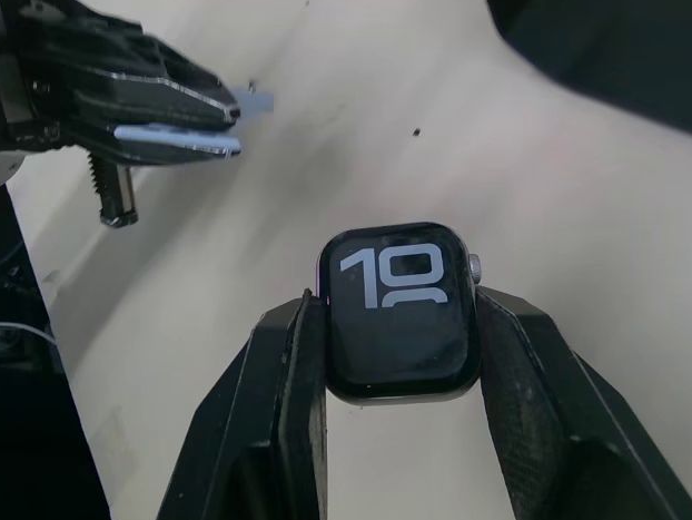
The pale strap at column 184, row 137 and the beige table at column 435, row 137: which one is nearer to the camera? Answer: It's the pale strap.
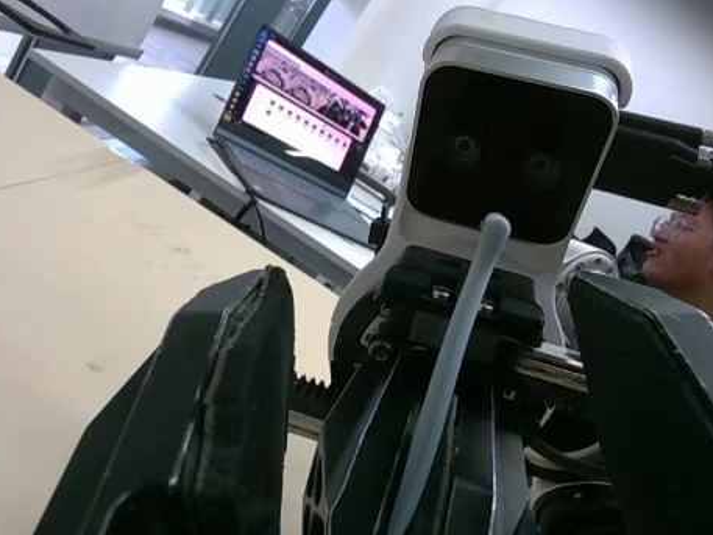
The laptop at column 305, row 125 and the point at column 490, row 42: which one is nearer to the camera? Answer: It's the point at column 490, row 42.
